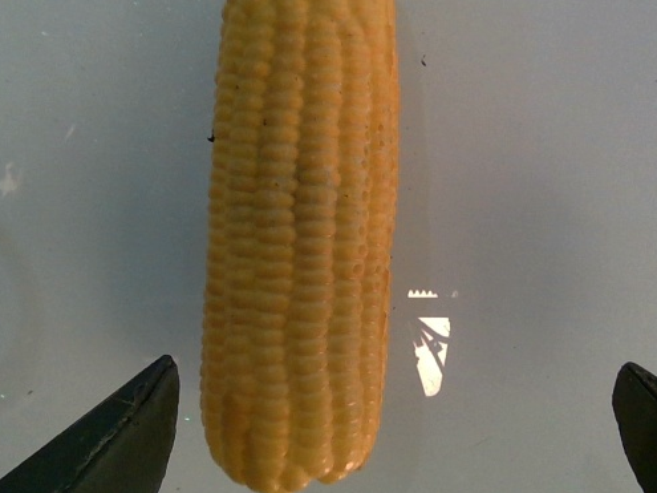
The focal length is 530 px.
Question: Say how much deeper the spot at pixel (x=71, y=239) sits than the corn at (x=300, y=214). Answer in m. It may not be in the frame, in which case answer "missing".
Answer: 0.061

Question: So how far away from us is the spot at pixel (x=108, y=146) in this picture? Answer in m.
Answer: 0.172

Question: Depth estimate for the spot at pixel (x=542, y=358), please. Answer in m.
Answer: 0.170

